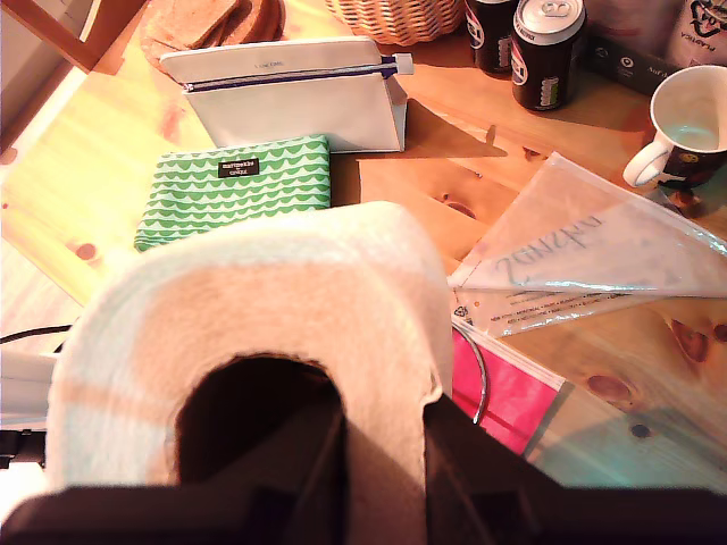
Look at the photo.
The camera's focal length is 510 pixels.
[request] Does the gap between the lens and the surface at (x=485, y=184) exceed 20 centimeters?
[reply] Yes.
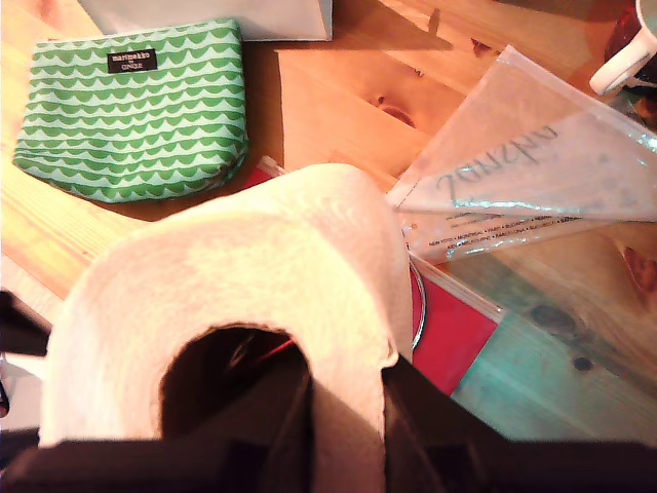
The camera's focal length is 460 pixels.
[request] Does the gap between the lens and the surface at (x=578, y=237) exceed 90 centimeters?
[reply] No.
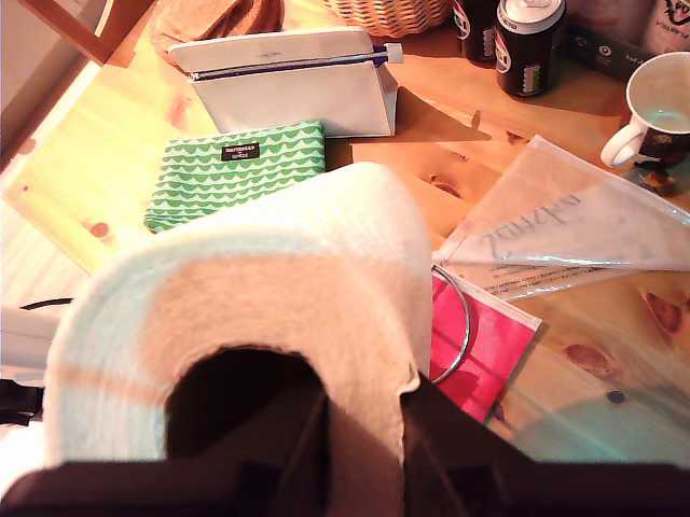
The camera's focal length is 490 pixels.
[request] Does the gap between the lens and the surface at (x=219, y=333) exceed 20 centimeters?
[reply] No.
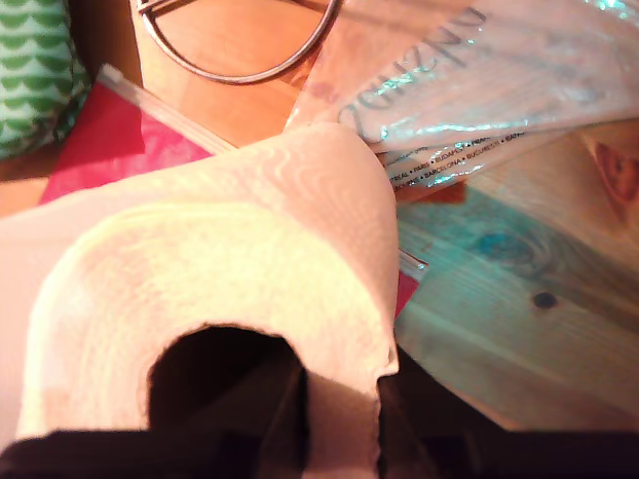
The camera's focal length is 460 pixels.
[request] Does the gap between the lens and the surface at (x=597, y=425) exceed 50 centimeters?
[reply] No.
